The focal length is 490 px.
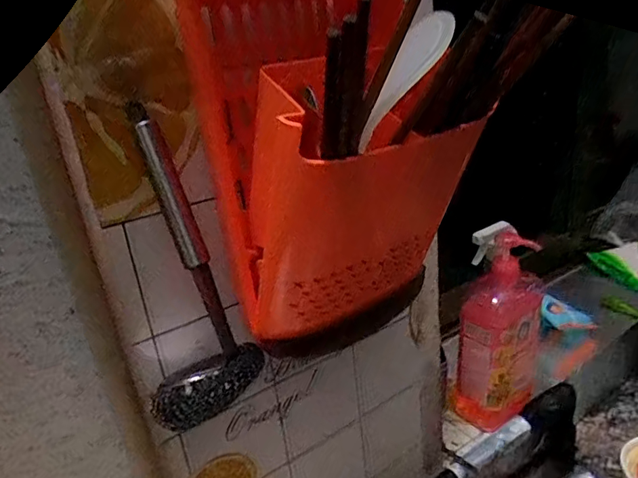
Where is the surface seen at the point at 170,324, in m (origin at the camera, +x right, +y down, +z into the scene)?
(-0.113, 0.065, 0.372)

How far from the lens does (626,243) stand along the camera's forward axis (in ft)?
3.52

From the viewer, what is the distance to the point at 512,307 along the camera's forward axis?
64.5cm

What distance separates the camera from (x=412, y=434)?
1.887 feet

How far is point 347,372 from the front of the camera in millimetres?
485

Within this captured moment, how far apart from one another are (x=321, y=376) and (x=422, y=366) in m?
0.15

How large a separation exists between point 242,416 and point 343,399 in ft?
0.36

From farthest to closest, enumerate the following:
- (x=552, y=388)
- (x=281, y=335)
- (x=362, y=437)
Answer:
(x=552, y=388) > (x=362, y=437) > (x=281, y=335)

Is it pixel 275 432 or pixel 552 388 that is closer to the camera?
pixel 275 432

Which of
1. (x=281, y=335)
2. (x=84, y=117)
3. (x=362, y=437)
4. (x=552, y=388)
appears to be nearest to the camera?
(x=84, y=117)

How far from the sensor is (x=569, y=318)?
0.84 metres

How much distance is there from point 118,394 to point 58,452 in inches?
2.13

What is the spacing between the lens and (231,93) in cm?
34.5

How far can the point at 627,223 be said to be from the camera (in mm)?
1138

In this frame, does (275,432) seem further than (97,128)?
Yes

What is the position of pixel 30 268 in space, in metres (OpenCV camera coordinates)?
(-0.182, 0.019, 0.307)

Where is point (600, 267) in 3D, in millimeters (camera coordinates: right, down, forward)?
(615, 63, 1066)

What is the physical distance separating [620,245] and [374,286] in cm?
97.9

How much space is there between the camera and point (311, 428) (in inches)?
18.99

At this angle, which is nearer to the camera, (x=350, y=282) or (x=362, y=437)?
(x=350, y=282)

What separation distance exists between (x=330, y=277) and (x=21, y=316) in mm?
199

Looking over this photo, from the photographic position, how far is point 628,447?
27.76 inches
